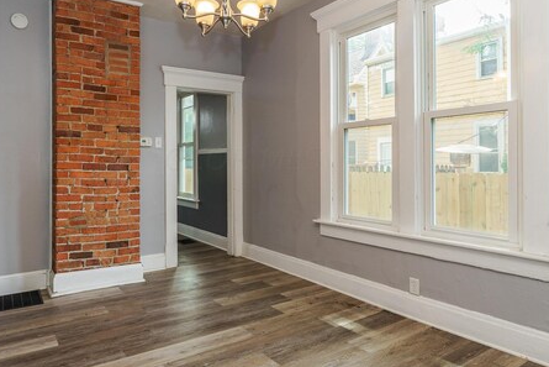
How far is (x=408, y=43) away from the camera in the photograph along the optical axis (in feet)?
10.1

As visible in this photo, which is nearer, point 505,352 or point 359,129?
point 505,352

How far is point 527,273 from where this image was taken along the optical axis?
255 centimetres

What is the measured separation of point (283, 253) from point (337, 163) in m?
1.26

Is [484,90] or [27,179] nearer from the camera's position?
[484,90]

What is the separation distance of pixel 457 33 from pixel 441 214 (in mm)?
1319

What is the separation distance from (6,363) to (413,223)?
2917mm

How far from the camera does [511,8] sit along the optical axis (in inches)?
103

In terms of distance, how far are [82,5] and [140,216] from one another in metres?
2.15

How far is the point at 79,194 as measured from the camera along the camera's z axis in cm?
358

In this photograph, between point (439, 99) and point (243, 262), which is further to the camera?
point (243, 262)

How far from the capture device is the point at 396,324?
3068 millimetres

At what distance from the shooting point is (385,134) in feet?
11.3

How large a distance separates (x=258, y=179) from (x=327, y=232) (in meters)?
1.26

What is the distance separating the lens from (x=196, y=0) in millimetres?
2328

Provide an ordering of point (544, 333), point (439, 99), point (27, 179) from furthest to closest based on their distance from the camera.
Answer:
point (27, 179) > point (439, 99) > point (544, 333)

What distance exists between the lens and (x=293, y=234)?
4327 mm

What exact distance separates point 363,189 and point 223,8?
84.2 inches

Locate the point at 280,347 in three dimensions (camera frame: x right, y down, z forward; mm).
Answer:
(31, 1064, 2659)

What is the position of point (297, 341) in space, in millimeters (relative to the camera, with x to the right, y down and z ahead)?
(148, 1057, 2754)

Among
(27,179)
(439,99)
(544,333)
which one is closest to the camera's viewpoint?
(544,333)

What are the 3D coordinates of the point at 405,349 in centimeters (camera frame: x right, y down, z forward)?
(83, 106, 269)

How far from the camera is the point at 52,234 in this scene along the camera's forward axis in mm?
3603
